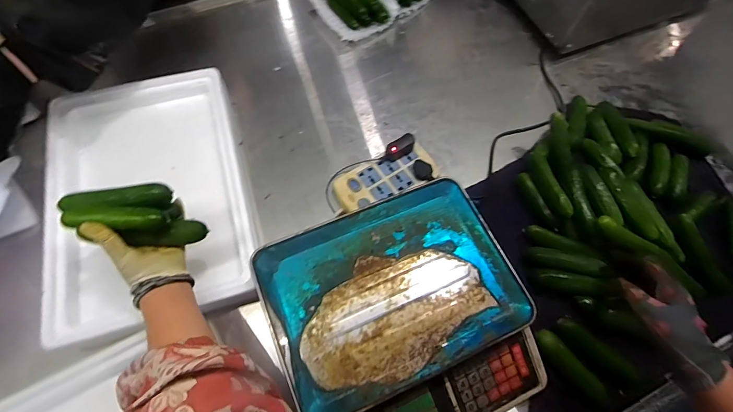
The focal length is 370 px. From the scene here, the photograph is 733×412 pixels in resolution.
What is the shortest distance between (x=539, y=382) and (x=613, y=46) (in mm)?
784

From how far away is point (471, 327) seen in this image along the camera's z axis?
484 millimetres

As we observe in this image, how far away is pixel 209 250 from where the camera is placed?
588 mm

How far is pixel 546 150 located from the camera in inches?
26.26

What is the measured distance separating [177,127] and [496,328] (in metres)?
0.643

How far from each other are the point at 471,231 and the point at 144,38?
3.034ft

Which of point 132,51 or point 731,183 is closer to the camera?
point 731,183

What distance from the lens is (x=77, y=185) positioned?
0.608m

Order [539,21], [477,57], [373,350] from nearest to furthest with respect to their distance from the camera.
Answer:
[373,350], [539,21], [477,57]

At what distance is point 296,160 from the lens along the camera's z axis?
0.731 metres

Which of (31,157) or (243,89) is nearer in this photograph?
(31,157)

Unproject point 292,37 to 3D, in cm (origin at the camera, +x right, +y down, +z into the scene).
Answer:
(-18.9, -43.1, 94.1)

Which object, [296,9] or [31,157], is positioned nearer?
[31,157]

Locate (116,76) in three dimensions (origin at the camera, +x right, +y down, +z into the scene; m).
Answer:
(-0.625, -0.325, 0.922)

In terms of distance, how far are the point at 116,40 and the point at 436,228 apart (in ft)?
1.944

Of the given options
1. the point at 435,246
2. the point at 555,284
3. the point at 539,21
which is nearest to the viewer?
the point at 435,246

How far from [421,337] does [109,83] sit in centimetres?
96.7

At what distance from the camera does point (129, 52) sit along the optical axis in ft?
3.012

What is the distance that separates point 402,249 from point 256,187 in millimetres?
329

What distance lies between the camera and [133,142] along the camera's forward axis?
26.23 inches

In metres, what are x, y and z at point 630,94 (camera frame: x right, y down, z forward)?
(0.572, -0.241, 0.796)

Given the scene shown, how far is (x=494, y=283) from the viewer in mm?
508

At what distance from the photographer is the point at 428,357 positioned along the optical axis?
46.7 centimetres
